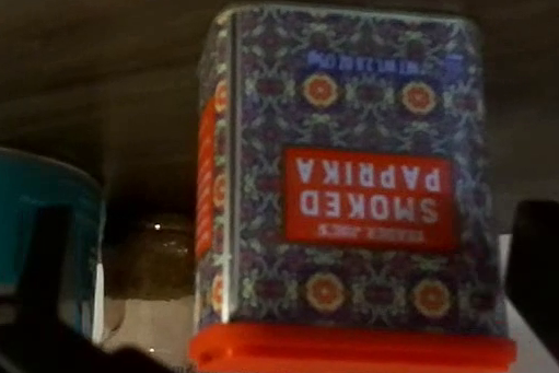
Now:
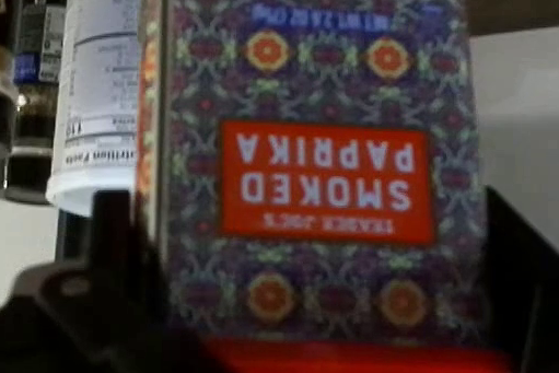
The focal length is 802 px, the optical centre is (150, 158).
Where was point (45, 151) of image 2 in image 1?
out of view
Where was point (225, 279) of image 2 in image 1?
moved
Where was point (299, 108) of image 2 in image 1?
moved
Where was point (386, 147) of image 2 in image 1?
moved
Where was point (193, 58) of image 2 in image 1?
moved
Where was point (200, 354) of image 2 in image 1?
on the gripper
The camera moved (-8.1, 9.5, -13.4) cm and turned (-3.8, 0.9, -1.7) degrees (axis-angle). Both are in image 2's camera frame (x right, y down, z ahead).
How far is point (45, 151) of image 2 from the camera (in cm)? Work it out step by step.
In image 1: out of view, so can't triangulate
Estimated depth ≈ 45.1 cm
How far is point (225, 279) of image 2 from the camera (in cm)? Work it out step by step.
In image 1: it moved, so can't triangulate
Estimated depth ≈ 12.7 cm
